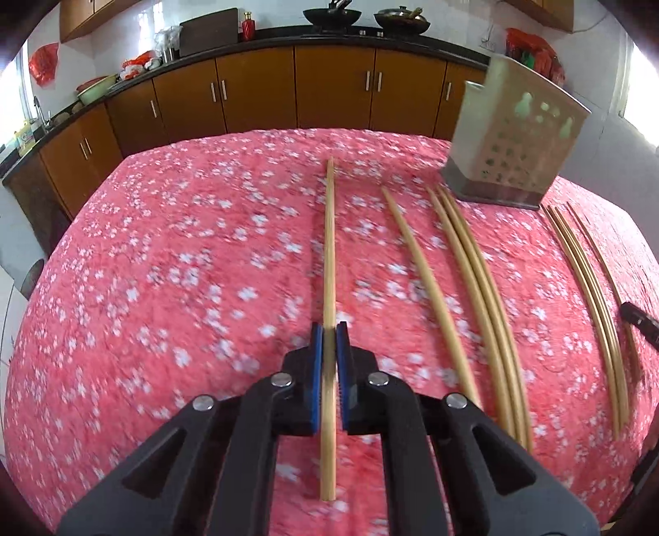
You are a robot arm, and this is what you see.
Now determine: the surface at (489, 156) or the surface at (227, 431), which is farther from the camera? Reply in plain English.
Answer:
Of the surface at (489, 156) and the surface at (227, 431), the one sitting further away is the surface at (489, 156).
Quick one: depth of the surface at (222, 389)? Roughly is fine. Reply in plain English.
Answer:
The camera sees the surface at (222, 389) at a depth of 4 in.
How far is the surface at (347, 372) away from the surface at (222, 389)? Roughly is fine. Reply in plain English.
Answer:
Measured in 3D, the distance from the surface at (347, 372) to the surface at (222, 389) is 3 in.
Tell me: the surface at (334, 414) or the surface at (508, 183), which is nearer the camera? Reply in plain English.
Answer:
In the comparison between the surface at (334, 414) and the surface at (508, 183), the closer to the camera is the surface at (334, 414).
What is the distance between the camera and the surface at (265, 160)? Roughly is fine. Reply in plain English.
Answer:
The depth of the surface at (265, 160) is 9 in.
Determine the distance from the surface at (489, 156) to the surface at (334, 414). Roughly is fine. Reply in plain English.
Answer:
As the crow flies, the surface at (489, 156) to the surface at (334, 414) is 9 in.
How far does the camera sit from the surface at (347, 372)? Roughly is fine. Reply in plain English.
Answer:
The depth at the surface at (347, 372) is 3 in.
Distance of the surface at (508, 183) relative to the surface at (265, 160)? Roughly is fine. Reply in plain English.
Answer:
Measured in 3D, the distance from the surface at (265, 160) to the surface at (508, 183) is 10 in.
